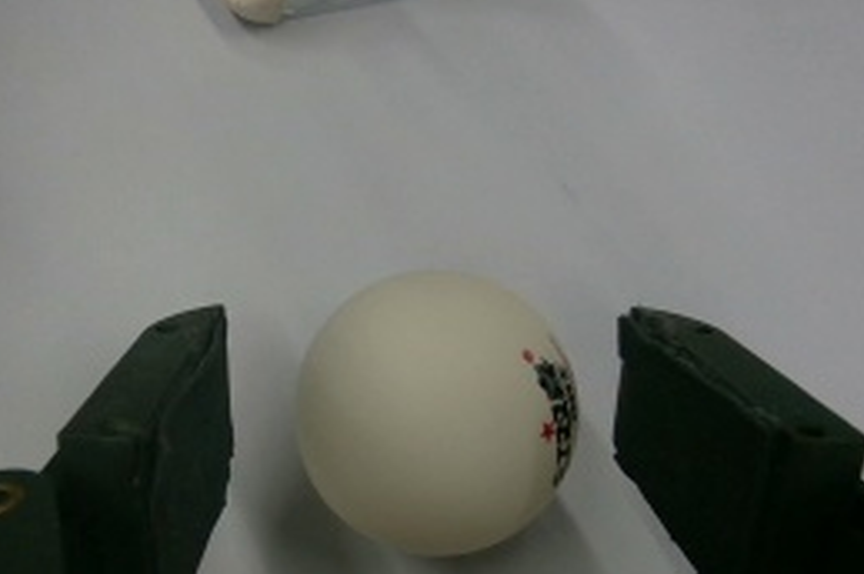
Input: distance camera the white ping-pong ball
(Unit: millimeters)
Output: Roughly 86 millimeters
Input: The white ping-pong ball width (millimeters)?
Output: Roughly 36 millimeters
